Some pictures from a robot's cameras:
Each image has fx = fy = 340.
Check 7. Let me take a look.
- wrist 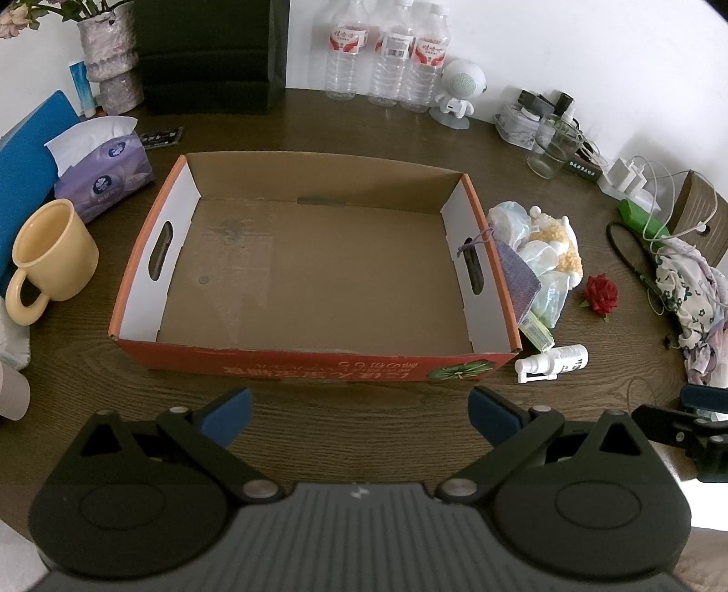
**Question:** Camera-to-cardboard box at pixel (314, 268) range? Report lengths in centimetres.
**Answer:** 35.2

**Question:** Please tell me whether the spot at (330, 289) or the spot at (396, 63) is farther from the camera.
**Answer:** spot at (396, 63)

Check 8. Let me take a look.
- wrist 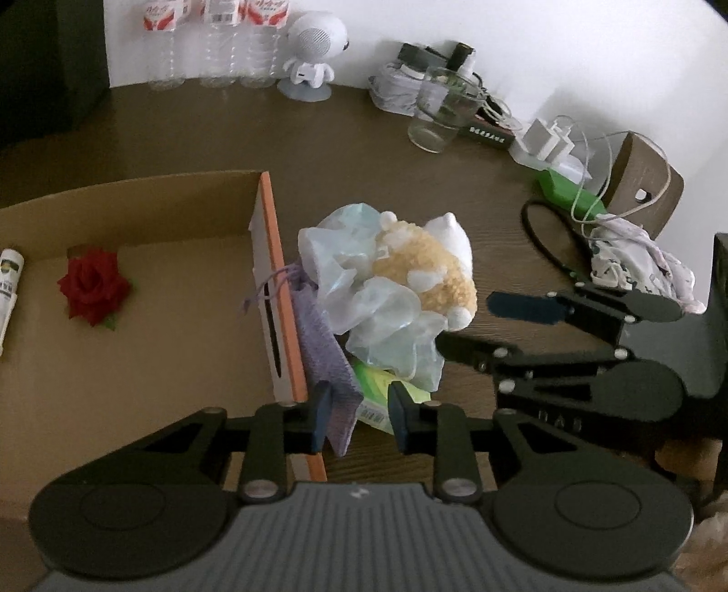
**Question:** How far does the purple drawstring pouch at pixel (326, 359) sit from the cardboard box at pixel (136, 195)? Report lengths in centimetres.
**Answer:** 19.5

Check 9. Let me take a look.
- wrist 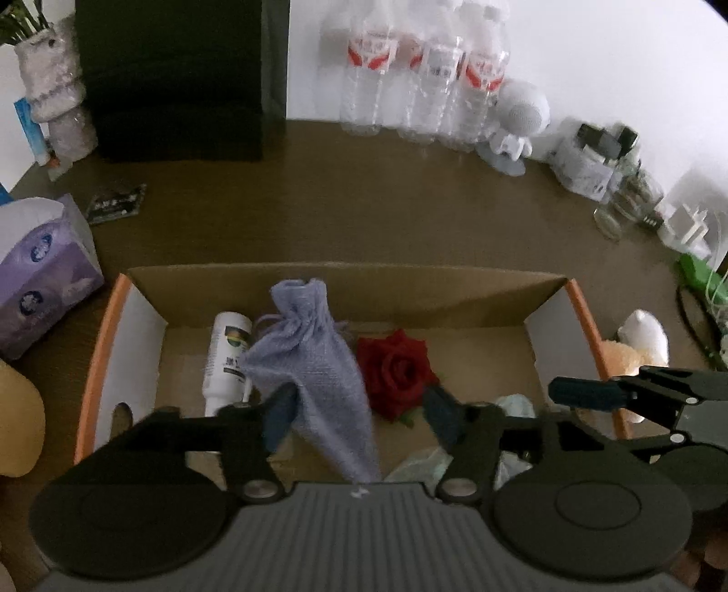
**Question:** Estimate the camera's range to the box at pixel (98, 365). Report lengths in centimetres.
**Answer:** 14.8

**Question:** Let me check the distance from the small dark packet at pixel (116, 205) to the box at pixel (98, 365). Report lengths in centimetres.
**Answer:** 26.0

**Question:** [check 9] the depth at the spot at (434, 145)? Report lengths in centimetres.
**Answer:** 44.4

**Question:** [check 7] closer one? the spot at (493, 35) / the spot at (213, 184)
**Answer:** spot at (213, 184)

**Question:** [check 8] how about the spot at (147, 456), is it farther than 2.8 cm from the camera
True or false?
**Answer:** True.

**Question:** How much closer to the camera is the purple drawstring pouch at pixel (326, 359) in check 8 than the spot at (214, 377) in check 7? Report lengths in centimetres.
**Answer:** 11.3

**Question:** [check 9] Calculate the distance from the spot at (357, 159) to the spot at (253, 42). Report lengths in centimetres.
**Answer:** 19.7

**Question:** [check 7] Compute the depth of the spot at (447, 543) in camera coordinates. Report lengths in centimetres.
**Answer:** 4.4

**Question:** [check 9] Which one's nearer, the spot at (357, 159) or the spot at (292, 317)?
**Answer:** spot at (292, 317)

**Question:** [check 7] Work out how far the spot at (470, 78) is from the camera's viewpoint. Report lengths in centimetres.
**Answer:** 47.7

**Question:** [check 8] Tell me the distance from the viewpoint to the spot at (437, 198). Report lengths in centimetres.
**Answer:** 39.0

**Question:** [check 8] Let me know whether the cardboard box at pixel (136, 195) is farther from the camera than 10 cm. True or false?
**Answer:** True.

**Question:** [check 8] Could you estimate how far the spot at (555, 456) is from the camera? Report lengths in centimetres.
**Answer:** 6.4

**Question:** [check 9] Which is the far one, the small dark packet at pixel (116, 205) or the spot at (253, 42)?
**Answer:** small dark packet at pixel (116, 205)

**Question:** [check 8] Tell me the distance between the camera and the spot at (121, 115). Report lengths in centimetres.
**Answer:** 31.8

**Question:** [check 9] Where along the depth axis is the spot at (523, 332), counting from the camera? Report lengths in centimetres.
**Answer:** 28.4

